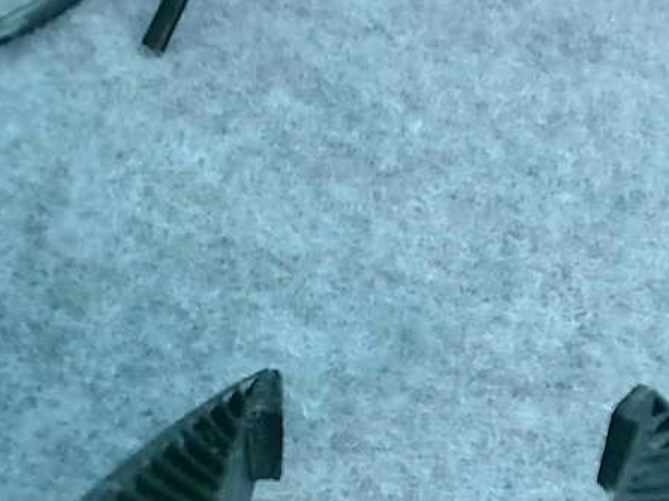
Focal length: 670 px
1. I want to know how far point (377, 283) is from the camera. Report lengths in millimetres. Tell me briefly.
The camera sees point (377, 283) at a depth of 158 millimetres.
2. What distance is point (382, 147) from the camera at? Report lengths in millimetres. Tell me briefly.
The camera is separated from point (382, 147) by 167 millimetres.
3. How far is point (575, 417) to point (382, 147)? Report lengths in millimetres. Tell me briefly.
Point (575, 417) and point (382, 147) sit about 80 millimetres from each other.
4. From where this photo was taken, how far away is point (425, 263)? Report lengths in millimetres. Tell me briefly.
By my estimate, point (425, 263) is 162 millimetres from the camera.
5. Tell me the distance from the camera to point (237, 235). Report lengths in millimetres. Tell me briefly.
The depth of point (237, 235) is 152 millimetres.
